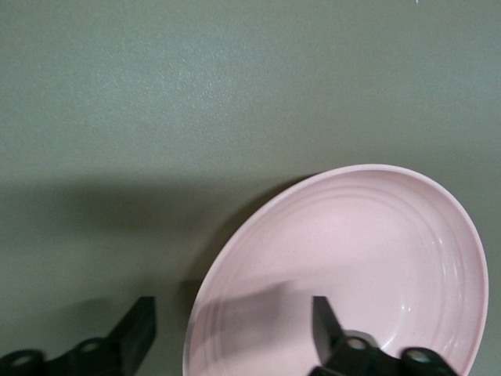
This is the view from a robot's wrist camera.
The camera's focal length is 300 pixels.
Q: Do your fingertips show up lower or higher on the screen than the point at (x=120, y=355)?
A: Higher
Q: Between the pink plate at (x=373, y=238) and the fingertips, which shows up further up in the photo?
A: The pink plate at (x=373, y=238)
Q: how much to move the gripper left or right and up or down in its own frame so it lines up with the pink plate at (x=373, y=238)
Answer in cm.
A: Right by 8.7cm / up by 3.0cm
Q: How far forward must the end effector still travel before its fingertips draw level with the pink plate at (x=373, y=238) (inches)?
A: 1.2in
